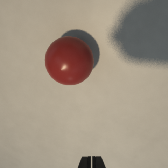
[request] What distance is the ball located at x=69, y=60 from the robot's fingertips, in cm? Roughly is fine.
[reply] 13cm away.
